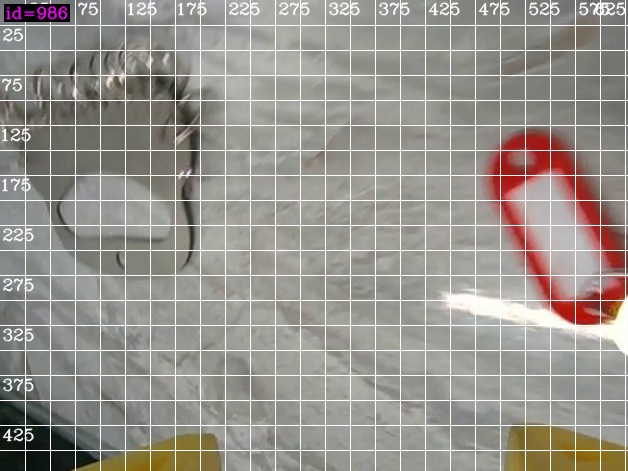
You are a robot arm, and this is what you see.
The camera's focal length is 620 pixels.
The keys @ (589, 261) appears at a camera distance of 143 mm.
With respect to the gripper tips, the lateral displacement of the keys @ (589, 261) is 54 mm to the right.
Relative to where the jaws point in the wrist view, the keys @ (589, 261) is 3 mm up.
